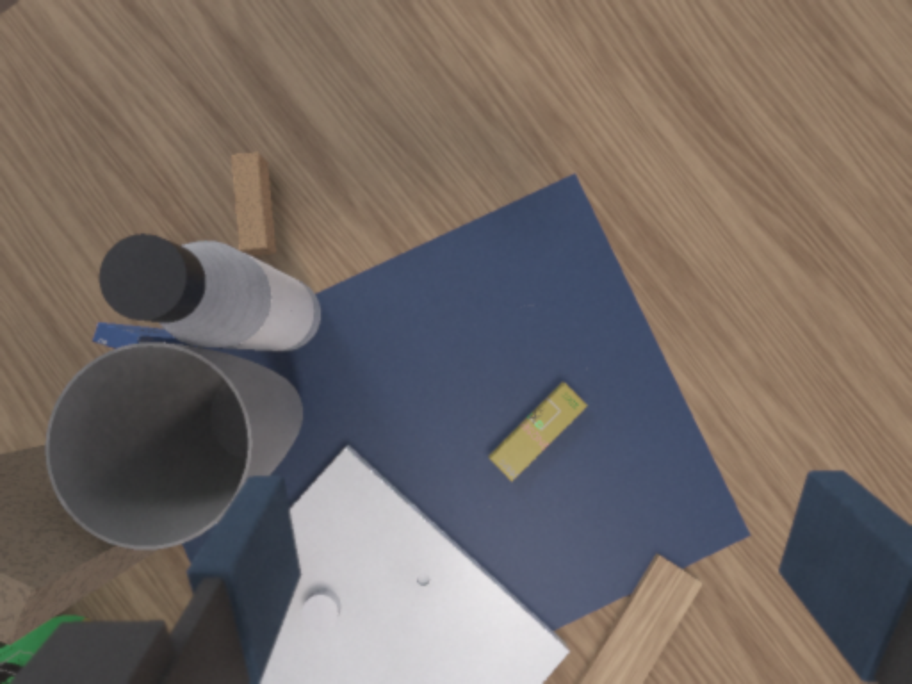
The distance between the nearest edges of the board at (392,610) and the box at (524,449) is 0.05 meters.
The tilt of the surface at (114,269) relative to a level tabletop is 0 deg.
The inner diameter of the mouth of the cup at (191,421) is 0.08 meters.
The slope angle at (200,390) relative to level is 79 deg.
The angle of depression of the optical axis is 88 deg.
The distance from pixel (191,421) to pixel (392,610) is 0.16 meters.
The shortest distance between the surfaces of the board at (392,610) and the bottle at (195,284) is 0.07 meters.
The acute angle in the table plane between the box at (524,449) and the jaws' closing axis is 44 deg.
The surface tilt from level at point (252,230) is 0 deg.
